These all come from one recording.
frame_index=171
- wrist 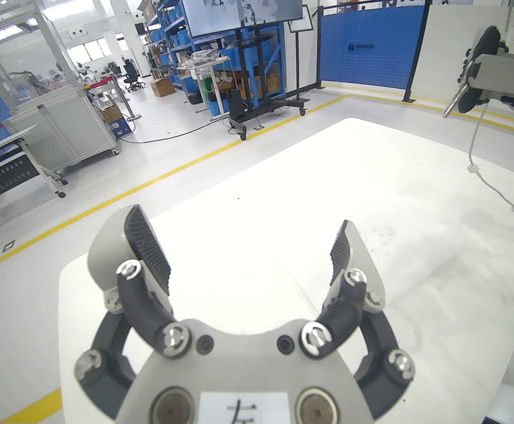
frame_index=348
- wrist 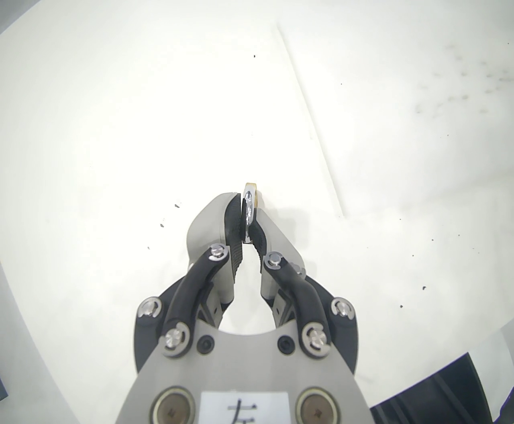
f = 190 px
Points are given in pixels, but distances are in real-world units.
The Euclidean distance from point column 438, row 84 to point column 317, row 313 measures 24 cm.
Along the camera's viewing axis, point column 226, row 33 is 18 cm out.
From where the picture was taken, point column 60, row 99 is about 19 cm away.
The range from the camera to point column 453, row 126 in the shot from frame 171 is 196 cm.
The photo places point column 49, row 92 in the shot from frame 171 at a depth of 203 cm.
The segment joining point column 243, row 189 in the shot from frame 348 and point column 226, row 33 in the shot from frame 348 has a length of 16 cm.
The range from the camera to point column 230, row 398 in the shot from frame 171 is 5 cm.
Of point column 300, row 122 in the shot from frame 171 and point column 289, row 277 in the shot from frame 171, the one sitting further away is point column 300, row 122 in the shot from frame 171.
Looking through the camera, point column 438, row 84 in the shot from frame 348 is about 16 cm away.
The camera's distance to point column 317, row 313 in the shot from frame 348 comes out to 7 cm.
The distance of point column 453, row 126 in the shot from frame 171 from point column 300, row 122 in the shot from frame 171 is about 174 cm.
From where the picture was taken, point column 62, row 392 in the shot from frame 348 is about 19 cm away.
